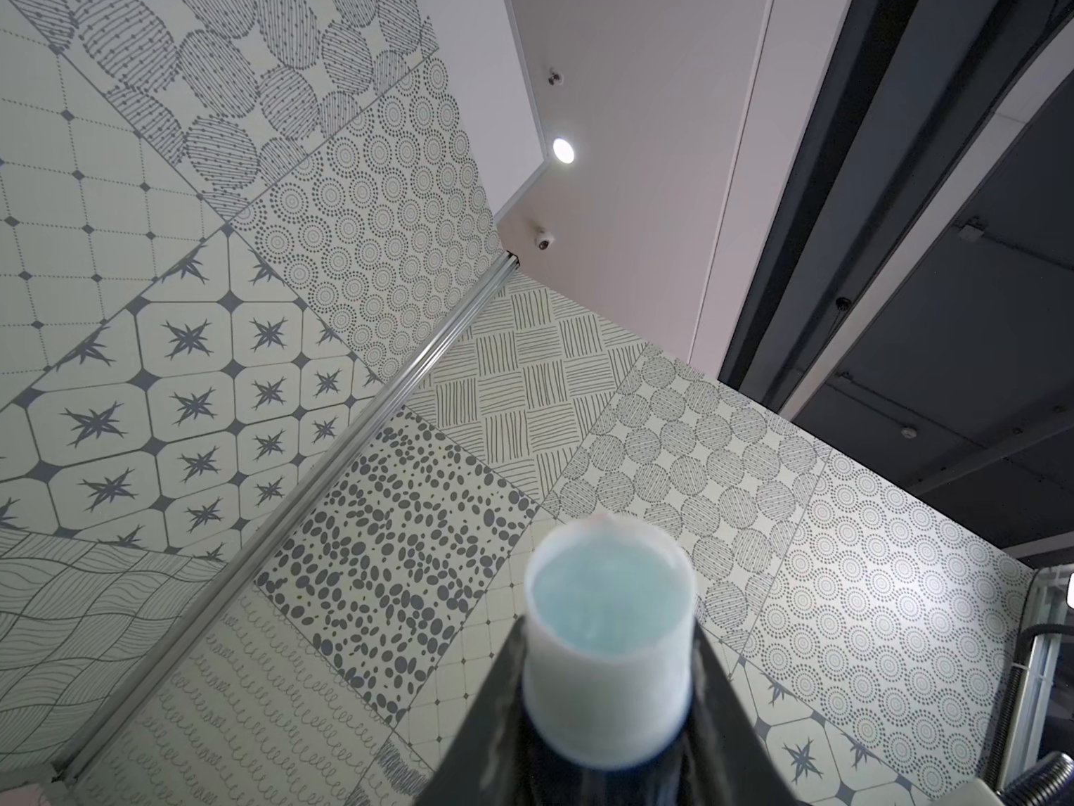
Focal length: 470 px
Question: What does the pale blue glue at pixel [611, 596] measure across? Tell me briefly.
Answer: Approximately 0.018 metres.

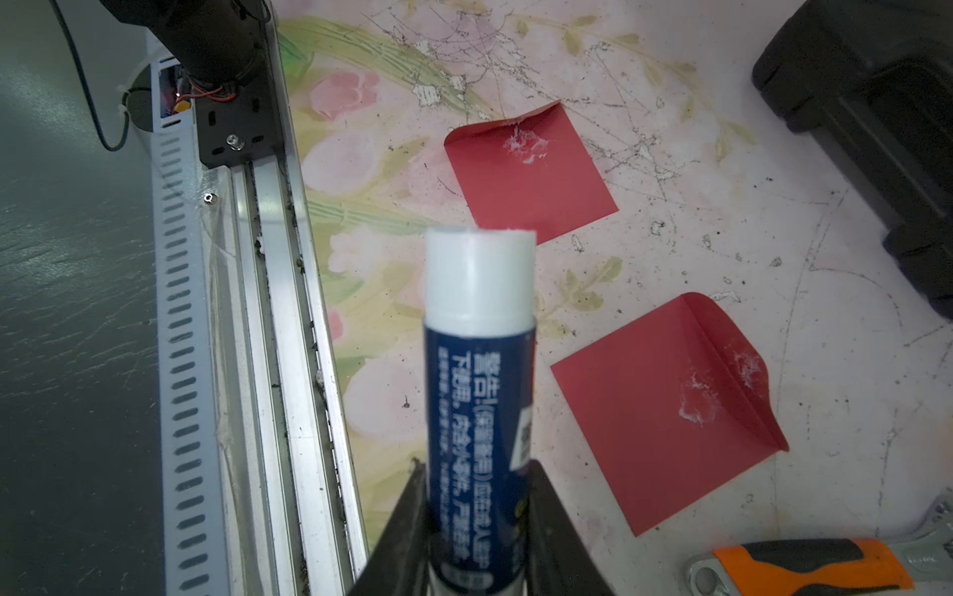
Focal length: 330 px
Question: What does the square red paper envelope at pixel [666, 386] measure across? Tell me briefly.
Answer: Approximately 0.115 metres.

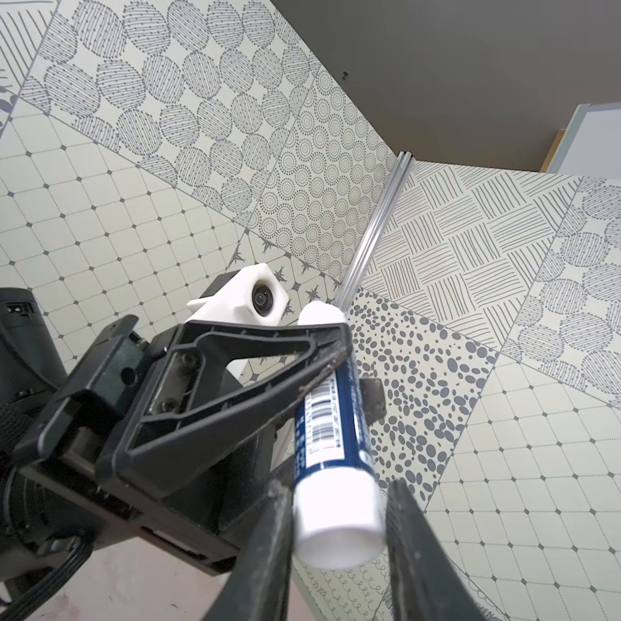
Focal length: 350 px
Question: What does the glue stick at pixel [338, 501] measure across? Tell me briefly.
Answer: Approximately 0.023 metres.

